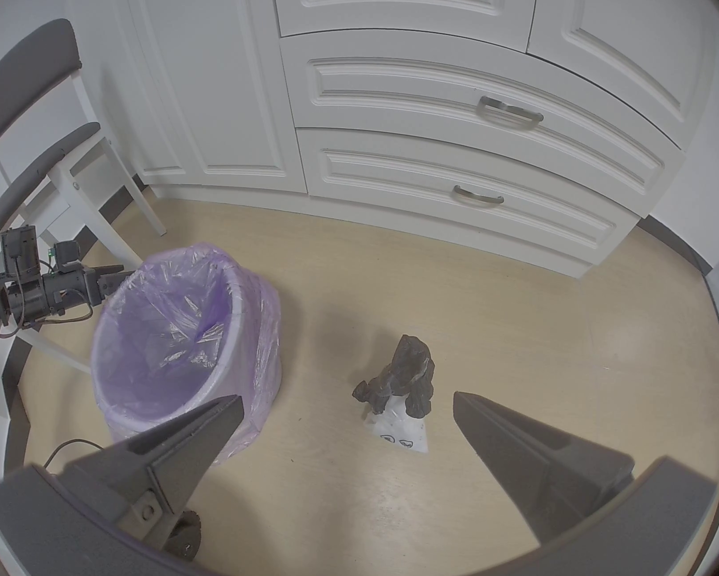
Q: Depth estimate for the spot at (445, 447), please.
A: about 33.7 cm
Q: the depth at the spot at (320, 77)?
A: about 31.1 cm
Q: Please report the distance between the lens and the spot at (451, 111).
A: about 31.2 cm
